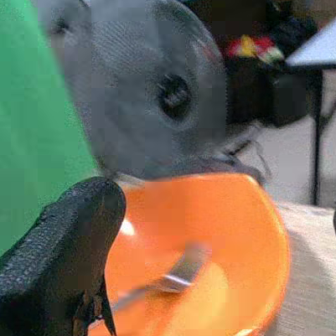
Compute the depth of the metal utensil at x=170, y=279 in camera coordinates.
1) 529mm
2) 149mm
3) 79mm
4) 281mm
4
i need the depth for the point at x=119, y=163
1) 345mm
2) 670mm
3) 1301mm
2
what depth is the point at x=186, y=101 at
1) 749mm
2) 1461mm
1
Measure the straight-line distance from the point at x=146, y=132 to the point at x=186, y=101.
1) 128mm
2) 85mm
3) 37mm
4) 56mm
1
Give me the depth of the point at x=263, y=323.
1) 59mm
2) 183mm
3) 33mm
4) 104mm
2
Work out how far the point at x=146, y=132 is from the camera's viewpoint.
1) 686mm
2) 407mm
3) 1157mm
1
